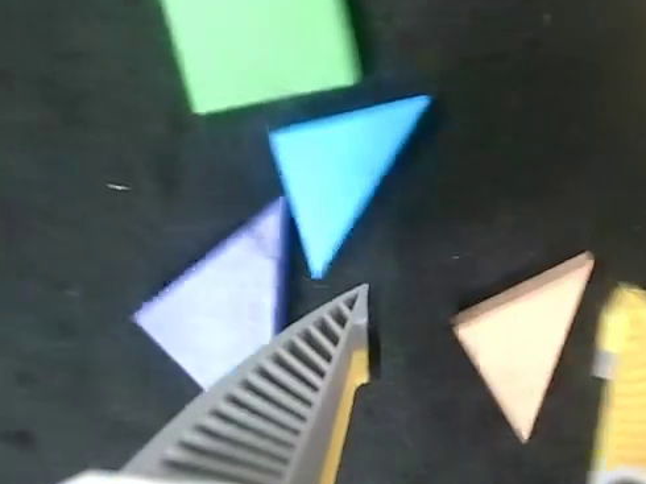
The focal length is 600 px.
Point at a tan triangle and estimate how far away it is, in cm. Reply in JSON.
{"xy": [522, 338], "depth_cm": 13.8}
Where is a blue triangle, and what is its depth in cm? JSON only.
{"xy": [340, 172], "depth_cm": 12.4}
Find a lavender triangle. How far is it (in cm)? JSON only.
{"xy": [220, 298], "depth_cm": 13.4}
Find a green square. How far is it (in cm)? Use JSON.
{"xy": [252, 8], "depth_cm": 11.7}
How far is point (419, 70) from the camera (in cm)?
12.7
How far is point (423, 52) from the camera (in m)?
0.126
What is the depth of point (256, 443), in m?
0.084
